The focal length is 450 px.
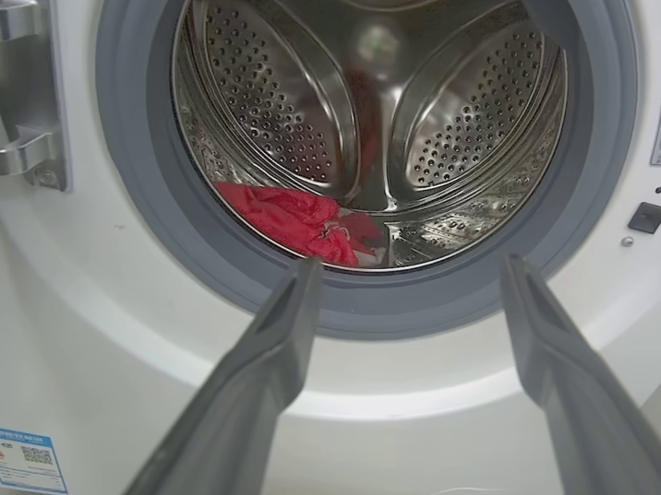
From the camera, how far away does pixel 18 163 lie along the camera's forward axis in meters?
0.293

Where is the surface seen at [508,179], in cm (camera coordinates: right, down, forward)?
(26.2, -10.2, 64.3)

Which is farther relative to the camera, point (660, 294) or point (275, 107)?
point (275, 107)

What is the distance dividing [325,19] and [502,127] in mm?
295

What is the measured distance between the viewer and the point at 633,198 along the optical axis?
288 millimetres

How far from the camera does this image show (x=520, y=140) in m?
0.653

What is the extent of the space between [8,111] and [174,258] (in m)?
0.131

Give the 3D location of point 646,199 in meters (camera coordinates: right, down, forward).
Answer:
(0.223, -0.034, 0.287)

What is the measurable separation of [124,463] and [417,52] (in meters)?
0.582

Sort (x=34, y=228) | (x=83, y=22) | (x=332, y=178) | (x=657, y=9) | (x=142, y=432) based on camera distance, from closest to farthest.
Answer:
(x=657, y=9), (x=83, y=22), (x=34, y=228), (x=142, y=432), (x=332, y=178)

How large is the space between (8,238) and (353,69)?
0.443 m

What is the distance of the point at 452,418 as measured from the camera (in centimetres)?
40.3

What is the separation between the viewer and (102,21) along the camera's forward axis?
0.273m

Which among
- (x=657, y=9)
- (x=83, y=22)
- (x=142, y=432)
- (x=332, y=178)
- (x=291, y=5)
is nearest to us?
(x=657, y=9)

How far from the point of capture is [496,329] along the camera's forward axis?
0.367 m

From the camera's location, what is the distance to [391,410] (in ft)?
1.345

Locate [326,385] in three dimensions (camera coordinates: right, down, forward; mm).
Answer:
(-3, 124, 417)

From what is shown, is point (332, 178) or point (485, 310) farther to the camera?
point (332, 178)

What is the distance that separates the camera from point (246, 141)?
2.345 ft

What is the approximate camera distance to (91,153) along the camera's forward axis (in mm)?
321

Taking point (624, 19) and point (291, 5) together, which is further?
point (291, 5)

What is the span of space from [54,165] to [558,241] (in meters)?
0.345

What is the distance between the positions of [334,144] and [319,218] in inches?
10.18
